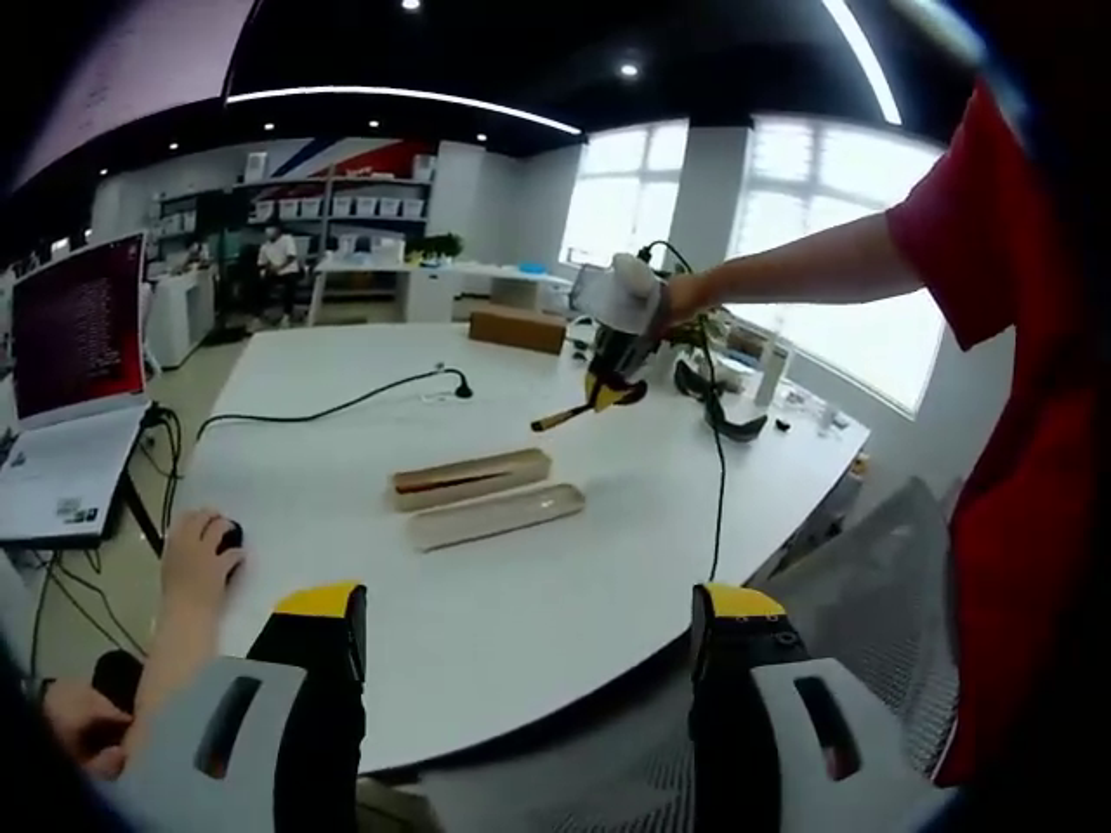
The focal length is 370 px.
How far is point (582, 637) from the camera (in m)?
0.32
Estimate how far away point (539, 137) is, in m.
4.57
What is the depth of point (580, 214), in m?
4.23
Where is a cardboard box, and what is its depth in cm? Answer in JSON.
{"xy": [499, 325], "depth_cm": 111.7}
